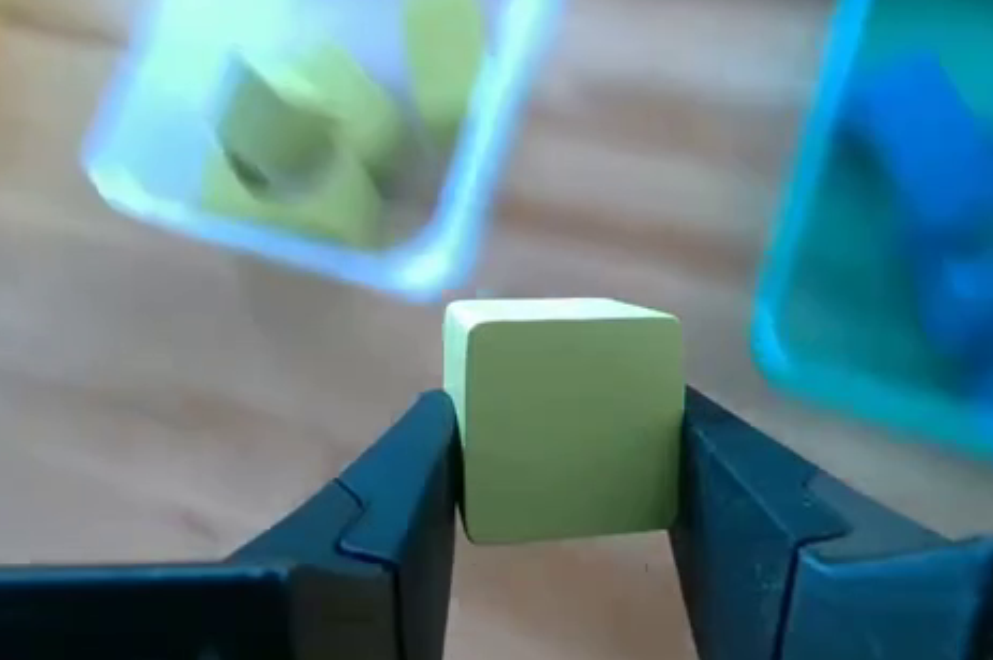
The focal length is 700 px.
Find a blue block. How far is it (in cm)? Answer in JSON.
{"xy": [912, 123], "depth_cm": 22.4}
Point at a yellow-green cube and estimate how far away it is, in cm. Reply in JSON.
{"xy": [565, 380], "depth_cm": 9.0}
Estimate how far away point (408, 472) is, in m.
0.08
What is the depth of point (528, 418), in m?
0.09
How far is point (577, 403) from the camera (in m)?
0.09
